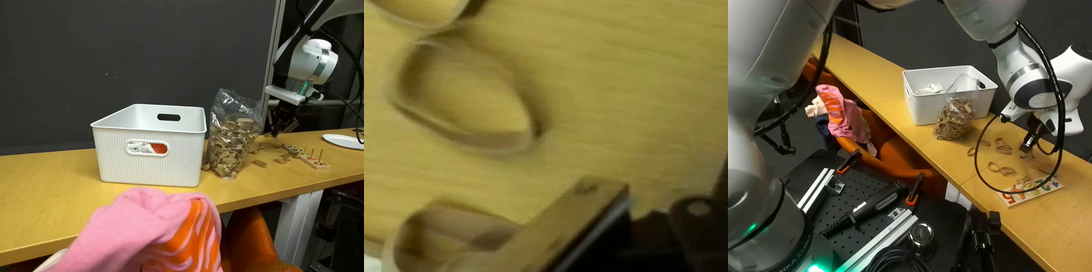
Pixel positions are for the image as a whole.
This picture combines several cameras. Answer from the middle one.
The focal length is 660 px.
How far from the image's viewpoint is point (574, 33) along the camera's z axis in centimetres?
22.0

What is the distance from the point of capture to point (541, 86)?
8.82 inches

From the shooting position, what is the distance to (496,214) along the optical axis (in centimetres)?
23.6

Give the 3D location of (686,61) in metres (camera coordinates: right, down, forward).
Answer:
(0.049, -0.026, 0.226)

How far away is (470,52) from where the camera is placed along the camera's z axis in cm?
21.9

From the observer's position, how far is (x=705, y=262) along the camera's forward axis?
0.101 m

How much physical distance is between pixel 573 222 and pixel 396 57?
11.6 centimetres

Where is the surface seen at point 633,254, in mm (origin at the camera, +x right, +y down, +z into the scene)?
(16, 21, 119)

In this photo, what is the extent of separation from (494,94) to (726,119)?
83 mm

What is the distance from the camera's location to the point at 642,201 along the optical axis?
24.0 centimetres

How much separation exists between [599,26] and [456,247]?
8.9 centimetres

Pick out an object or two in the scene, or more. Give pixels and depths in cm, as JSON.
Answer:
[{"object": "grained tabletop", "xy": [628, 24], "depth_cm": 22.0}]

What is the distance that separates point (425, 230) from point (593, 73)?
3.04 inches

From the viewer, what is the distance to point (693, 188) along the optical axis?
0.786ft

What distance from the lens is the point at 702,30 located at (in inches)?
8.78
